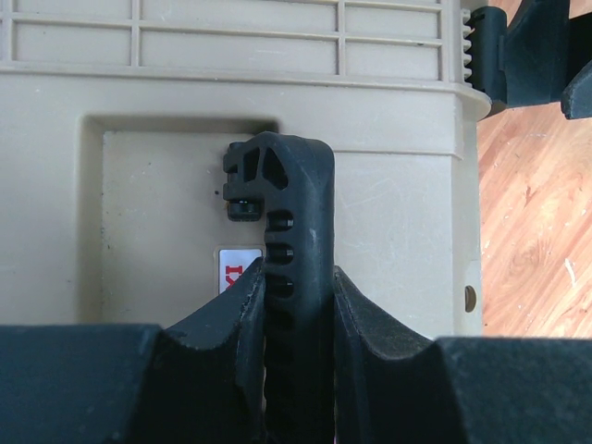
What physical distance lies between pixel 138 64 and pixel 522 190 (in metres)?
0.405

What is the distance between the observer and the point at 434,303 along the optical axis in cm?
16.5

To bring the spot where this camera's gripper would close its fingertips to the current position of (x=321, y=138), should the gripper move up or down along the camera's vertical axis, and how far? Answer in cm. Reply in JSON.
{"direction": "up", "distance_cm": 5.5}

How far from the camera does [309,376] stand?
3.90 inches

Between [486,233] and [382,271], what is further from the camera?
[486,233]

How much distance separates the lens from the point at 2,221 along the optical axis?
134 mm

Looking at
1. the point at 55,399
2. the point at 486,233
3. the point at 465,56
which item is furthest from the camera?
the point at 486,233

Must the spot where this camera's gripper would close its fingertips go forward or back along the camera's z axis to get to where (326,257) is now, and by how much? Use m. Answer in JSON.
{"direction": "back", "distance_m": 0.044}

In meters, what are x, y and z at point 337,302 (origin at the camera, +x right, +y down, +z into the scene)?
(0.010, 0.022, 0.102)

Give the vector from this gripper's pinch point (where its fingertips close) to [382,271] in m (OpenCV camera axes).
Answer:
(0.036, 0.002, 0.010)

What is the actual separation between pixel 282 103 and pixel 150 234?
0.077 m

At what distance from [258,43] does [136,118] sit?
5.9 cm

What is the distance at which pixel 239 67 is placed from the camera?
149mm

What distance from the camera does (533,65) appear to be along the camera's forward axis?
0.224 meters

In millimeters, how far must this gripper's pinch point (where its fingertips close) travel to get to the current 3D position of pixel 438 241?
66

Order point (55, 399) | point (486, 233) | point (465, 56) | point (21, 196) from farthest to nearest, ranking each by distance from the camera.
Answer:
point (486, 233) → point (465, 56) → point (21, 196) → point (55, 399)

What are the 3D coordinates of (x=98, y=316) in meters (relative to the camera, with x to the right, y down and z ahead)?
(-0.082, 0.037, 0.144)

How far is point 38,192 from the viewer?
5.37 inches

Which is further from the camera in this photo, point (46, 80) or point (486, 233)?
point (486, 233)

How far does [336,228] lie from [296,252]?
55 millimetres

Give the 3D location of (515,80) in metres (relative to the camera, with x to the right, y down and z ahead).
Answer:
(0.135, -0.091, 0.225)

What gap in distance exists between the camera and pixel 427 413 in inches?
1.55

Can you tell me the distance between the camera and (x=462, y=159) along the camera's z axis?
16.7cm

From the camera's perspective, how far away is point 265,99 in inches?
5.89

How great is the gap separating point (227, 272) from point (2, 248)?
0.084 m

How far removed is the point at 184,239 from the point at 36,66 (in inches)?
3.40

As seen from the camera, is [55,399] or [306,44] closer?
[55,399]
